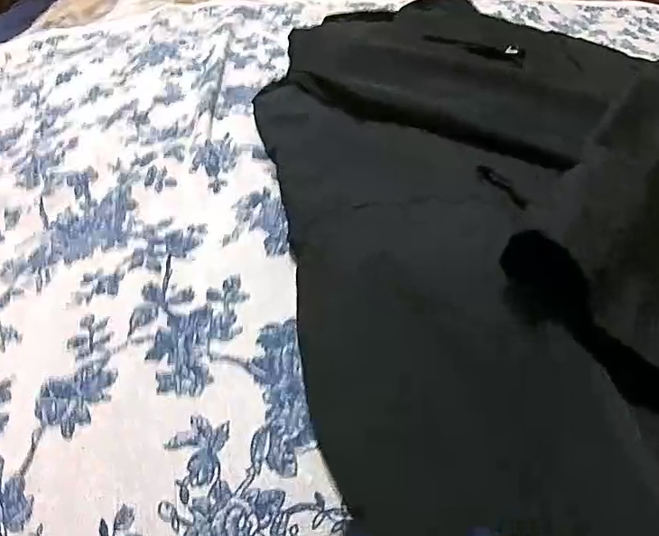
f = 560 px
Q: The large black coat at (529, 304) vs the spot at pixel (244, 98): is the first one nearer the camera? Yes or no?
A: yes
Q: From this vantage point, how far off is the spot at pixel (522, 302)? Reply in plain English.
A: As far as I can tell, the spot at pixel (522, 302) is 6.7 in from the camera.
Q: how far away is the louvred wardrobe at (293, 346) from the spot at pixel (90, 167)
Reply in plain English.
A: This photo doesn't show any louvred wardrobe.
